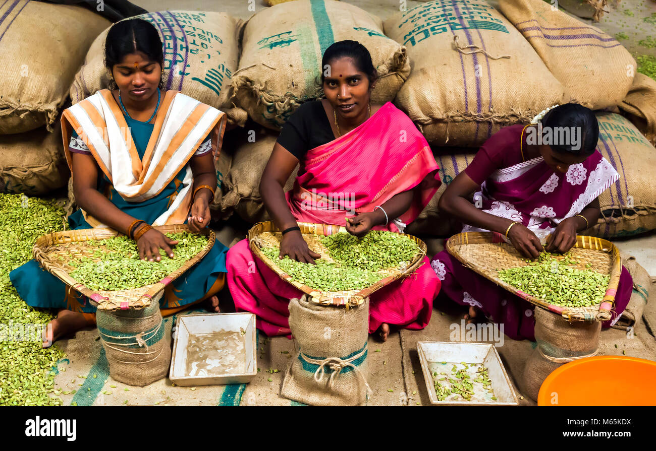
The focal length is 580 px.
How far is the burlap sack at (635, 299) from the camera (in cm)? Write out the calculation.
Edges: (635, 259), (626, 334)
Actual span ≈ 38.3 cm
Span in the image = √((635 - 626)² + (334 - 259)²) = 76 px
Distance = focal length · actual span / span in the image = 580 · 38.3 / 76 = 292.3 cm
